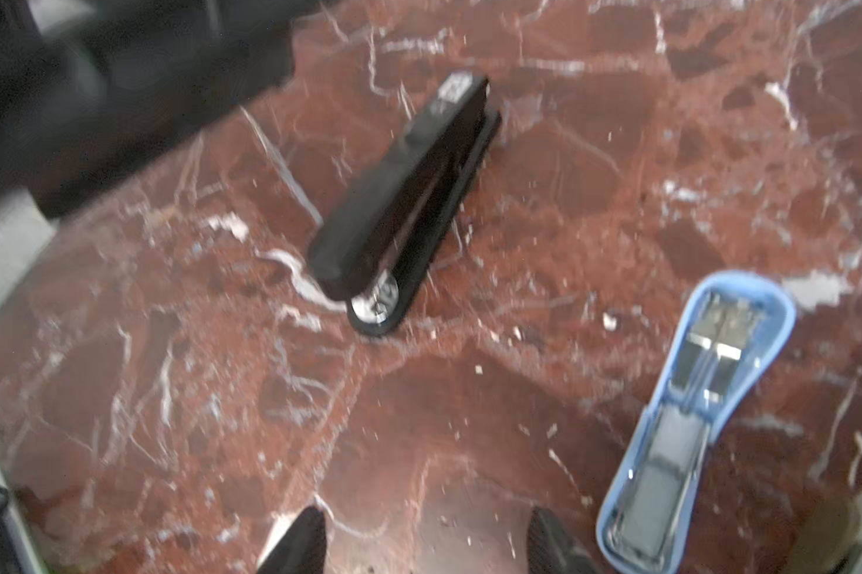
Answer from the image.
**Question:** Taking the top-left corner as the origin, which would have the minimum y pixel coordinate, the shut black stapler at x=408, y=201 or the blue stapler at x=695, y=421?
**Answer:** The shut black stapler

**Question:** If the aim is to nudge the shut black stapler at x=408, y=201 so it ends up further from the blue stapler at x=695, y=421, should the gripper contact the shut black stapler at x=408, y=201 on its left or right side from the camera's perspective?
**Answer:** Right

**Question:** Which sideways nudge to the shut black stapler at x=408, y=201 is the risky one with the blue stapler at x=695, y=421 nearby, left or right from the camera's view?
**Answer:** Right

